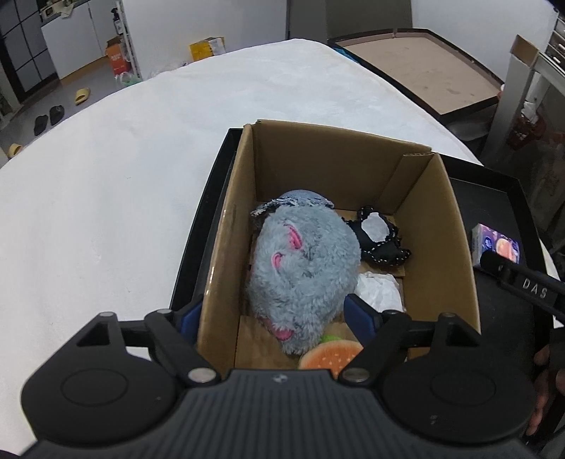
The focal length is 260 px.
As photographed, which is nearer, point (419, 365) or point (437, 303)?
point (419, 365)

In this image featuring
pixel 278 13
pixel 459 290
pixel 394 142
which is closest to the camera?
pixel 459 290

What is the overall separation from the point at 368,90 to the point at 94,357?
484mm

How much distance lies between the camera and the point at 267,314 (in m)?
0.157

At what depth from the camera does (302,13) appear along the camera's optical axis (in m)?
1.045

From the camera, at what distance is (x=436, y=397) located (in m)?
0.045

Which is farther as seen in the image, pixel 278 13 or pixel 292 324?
pixel 278 13

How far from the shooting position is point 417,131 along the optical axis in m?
0.335

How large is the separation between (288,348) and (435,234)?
5.18 inches

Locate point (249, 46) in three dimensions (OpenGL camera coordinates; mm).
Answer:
(-172, 1095, -1236)

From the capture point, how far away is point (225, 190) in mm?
276

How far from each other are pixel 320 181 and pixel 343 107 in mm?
211

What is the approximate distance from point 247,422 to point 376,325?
0.071m

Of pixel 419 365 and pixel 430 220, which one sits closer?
pixel 419 365

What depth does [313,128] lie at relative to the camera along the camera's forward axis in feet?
0.591

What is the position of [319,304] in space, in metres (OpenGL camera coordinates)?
(0.024, -0.041, -0.151)

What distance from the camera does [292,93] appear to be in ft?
1.246

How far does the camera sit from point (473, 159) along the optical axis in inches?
12.17

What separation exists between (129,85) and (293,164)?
1.303 meters

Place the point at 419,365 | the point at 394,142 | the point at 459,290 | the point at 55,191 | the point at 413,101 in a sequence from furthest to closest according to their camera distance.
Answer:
the point at 413,101, the point at 55,191, the point at 394,142, the point at 459,290, the point at 419,365

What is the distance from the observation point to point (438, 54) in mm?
505

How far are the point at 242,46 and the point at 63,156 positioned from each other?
1.303 m

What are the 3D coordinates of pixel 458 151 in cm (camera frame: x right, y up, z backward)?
(27.1, 12.7, -31.6)
